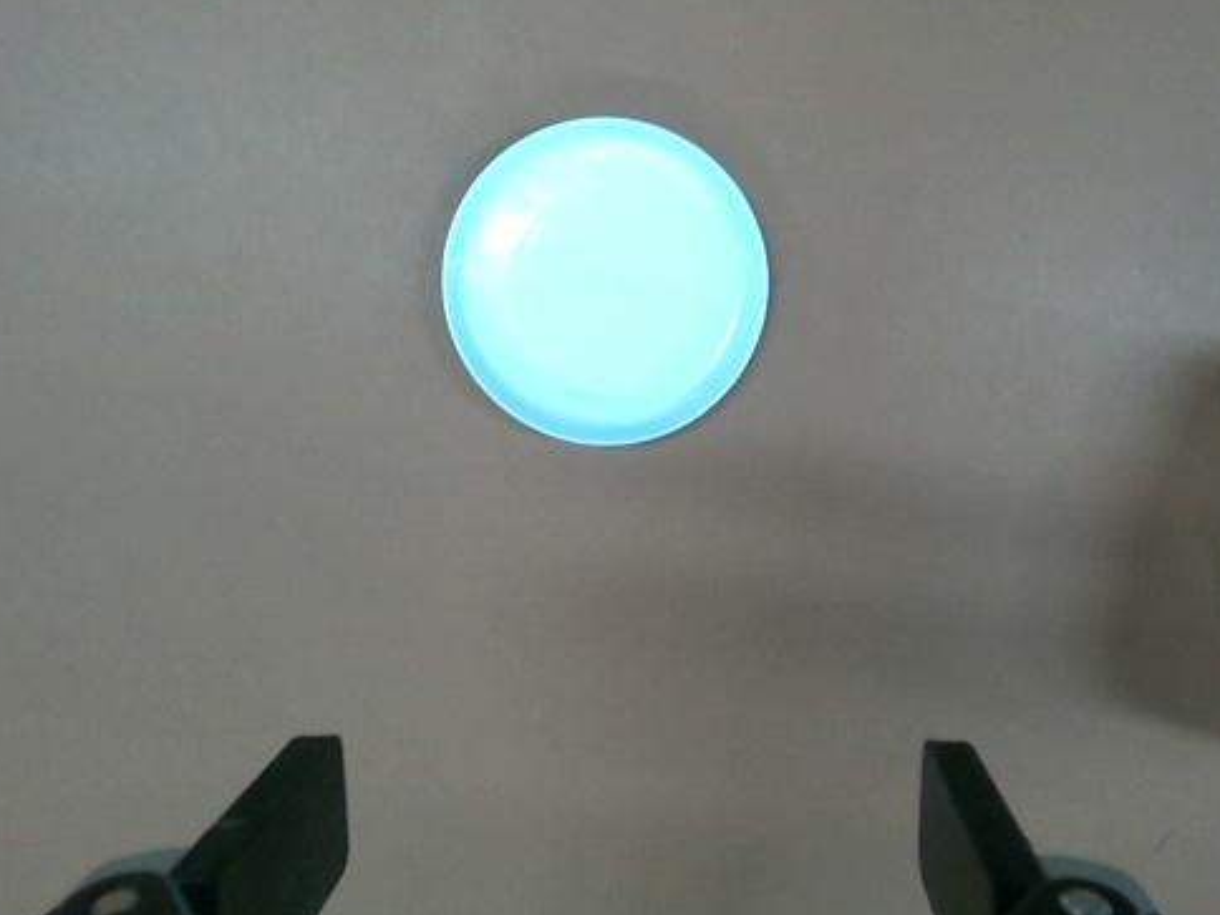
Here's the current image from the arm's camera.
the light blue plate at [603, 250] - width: 7.3 inches
